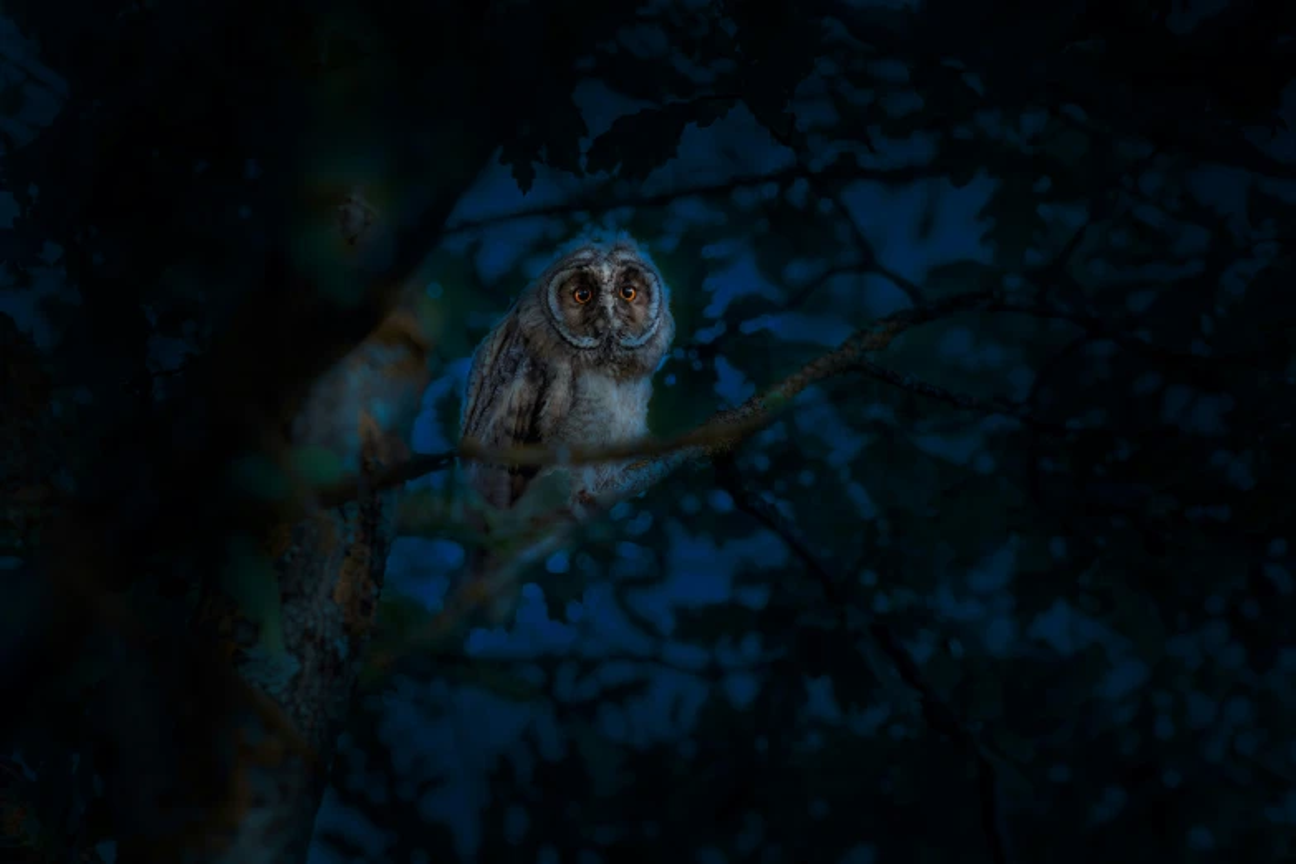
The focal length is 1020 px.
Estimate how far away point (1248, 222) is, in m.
0.490
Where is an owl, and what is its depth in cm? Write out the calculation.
Location: (570, 366)
Edge pixels: (484, 495), (643, 257)
Size in the image = √((643 - 484)² + (495 - 257)²) = 286 px
Real size ≈ 22.0 cm
Distance = focal length · real size / size in the image = 1020 · 22.0 / 286 = 78.5 cm
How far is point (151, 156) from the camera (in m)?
0.390
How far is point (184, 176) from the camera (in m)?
0.387
